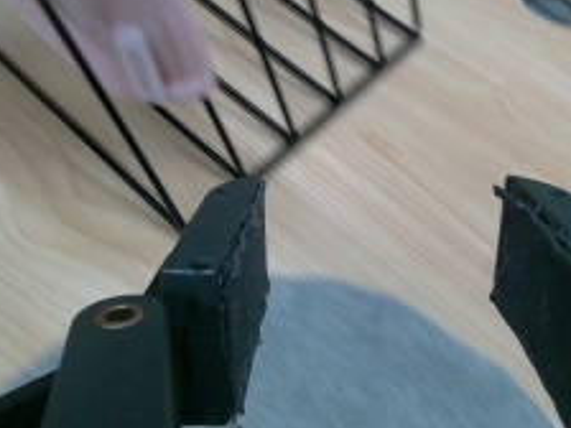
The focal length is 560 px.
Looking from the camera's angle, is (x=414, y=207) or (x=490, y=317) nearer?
(x=490, y=317)

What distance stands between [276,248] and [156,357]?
0.548ft

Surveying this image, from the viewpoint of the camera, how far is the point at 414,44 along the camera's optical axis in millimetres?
281

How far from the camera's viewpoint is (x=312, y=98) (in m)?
0.262

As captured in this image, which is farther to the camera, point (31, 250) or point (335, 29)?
point (335, 29)

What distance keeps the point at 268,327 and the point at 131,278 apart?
2.26 inches

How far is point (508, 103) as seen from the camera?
267 millimetres

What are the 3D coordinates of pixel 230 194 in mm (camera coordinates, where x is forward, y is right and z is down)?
(98, -9, -3)

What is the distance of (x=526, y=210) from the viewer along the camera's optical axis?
9.1cm

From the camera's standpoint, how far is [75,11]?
0.173 meters

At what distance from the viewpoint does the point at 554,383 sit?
81mm

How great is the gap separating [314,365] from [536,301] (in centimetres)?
12.7

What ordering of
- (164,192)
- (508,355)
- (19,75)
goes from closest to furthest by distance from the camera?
(508,355) → (164,192) → (19,75)

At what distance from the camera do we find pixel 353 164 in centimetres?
24.8

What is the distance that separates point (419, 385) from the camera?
201 mm

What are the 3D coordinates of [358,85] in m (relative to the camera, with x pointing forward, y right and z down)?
(0.267, 0.036, -0.063)

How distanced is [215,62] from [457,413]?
18.9 centimetres
